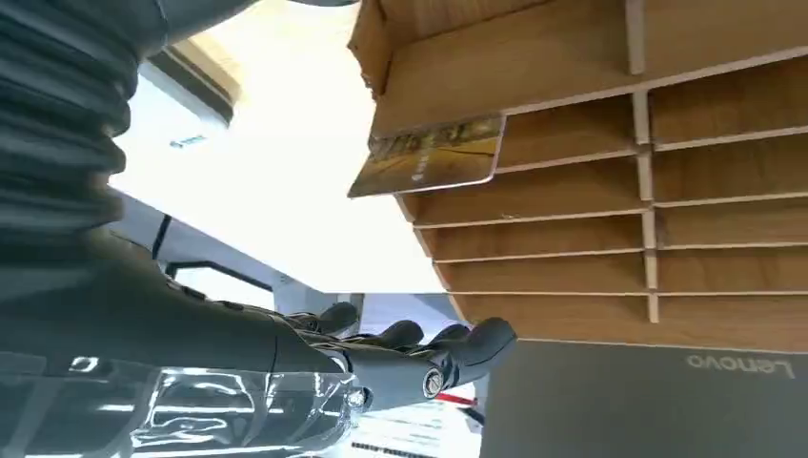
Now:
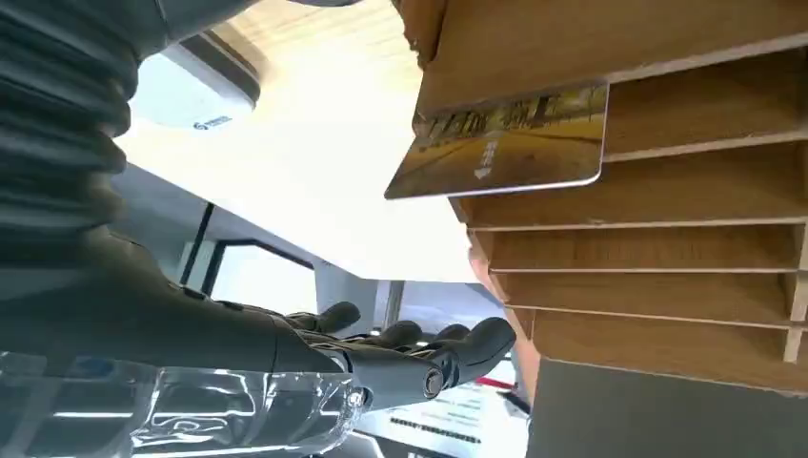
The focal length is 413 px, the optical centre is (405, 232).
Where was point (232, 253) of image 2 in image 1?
[184, 275]
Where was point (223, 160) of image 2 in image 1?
[191, 176]
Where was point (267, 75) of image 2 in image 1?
[238, 98]
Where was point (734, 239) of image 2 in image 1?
[604, 229]
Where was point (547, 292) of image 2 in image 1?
[478, 278]
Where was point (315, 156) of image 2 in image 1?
[281, 172]
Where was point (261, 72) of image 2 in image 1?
[233, 96]
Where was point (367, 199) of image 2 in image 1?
[328, 212]
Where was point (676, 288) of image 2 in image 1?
[572, 270]
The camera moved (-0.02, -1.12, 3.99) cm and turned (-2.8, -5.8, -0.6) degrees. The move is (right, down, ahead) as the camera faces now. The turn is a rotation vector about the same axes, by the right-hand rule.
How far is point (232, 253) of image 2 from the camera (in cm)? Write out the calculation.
Same point in image 1: (184, 275)
Lens distortion: small
With the camera's turn undone = (184, 275) rotated by (2.8, 5.8, 0.6) degrees = (236, 251)
Shift in x = 236 − 232 = 4 px, too small to triangulate
Depth ≈ 320.6 cm
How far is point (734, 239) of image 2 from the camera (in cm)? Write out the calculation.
Same point in image 1: (604, 229)
Lens distortion: small
With the camera's turn undone = (604, 229) rotated by (2.8, 5.8, 0.6) degrees = (659, 210)
Shift in x = 659 − 734 = -75 px
Pixels from centre = 659 − 405 = 254 px
Depth = (focal length × move right − pixels from centre × move ahead) ÷ shift = (413 × (-0.02) − 254 × 3.99) ÷ (-75) = (-8.26 − 1013.46) ÷ (-75) = -1021.72 ÷ (-75) = 13.6 cm
